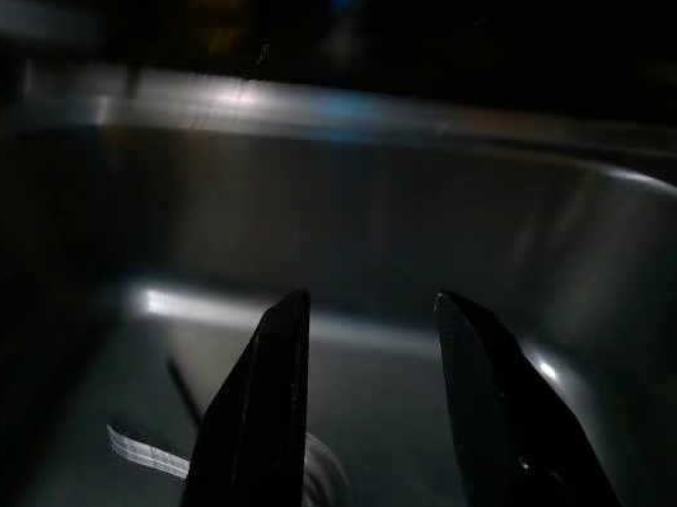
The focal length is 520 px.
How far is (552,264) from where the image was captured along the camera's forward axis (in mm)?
364

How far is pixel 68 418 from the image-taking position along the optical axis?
0.403m

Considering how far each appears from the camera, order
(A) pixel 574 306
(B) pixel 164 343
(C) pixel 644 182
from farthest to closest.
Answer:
(B) pixel 164 343, (A) pixel 574 306, (C) pixel 644 182

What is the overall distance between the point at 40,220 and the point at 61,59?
127 millimetres

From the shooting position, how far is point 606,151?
0.325 metres

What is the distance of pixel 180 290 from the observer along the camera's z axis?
1.530 ft

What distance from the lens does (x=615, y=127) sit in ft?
1.082

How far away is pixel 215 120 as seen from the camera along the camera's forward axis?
14.32 inches

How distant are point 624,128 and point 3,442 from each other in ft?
1.616

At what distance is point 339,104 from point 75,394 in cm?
31.6

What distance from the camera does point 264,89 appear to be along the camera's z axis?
36.7cm

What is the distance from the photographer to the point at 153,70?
1.261 feet

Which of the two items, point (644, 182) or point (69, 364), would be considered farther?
point (69, 364)

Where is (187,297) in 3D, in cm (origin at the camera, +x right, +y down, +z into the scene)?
(-13.9, 4.1, 46.7)

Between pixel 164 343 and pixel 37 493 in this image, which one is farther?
pixel 164 343

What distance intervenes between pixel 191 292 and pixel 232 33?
0.229 metres

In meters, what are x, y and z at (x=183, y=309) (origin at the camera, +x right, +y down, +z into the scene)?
(-0.142, 0.051, 0.467)

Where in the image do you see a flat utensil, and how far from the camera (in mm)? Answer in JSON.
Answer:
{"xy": [150, 449], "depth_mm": 391}
